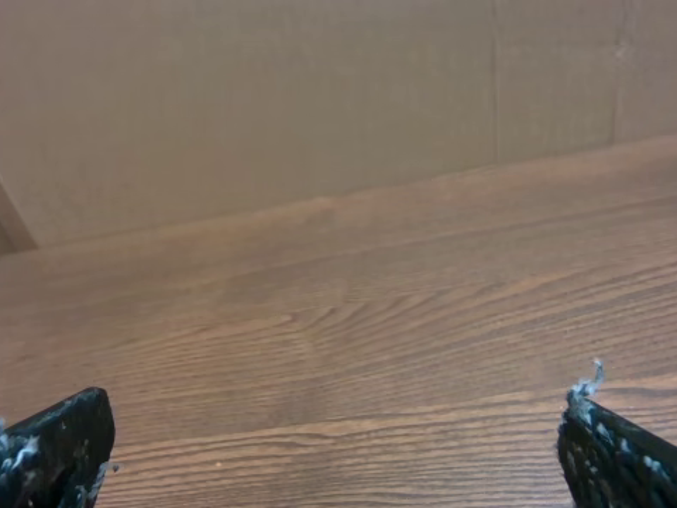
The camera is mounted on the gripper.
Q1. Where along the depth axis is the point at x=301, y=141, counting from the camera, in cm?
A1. 59.4 centimetres.

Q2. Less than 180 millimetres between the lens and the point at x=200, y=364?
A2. No.

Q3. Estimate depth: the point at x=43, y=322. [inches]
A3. 19.3 inches.

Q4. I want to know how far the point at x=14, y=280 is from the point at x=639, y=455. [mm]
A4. 710 millimetres.

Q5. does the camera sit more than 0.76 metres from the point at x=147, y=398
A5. No.

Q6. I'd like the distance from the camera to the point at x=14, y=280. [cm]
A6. 60.1 centimetres.

